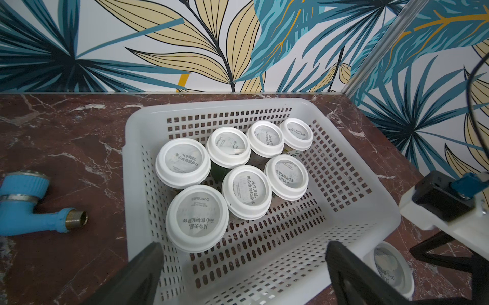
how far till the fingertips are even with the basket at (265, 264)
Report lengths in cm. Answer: 9.5 cm.
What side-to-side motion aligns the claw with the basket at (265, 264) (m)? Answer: Right: 0.032 m.
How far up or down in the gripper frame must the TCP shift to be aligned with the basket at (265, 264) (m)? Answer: Down: 0.168 m.
